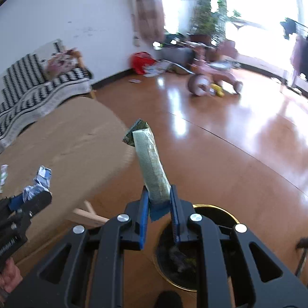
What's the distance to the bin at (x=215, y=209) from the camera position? about 13.9in
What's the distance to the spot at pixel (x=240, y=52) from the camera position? about 75.7in
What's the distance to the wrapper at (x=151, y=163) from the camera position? about 4.3in
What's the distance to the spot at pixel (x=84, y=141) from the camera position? about 12.6in
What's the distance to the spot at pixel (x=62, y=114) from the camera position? about 18.1in
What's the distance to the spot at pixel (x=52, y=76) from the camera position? about 39.7in
